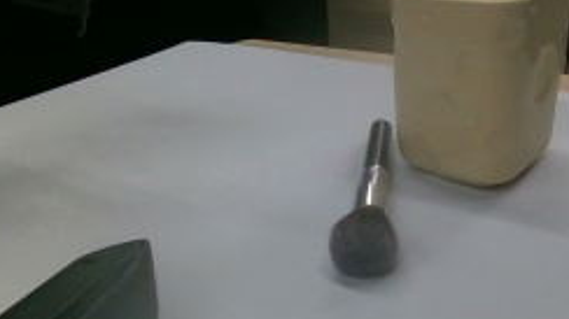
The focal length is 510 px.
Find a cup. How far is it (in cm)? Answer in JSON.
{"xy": [479, 19], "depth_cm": 24.8}
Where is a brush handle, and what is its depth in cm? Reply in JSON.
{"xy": [376, 182], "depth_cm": 29.1}
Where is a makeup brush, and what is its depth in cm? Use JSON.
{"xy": [362, 238], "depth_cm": 23.9}
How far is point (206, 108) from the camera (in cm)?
46.5
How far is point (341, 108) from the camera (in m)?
0.435
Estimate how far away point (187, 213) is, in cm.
31.5
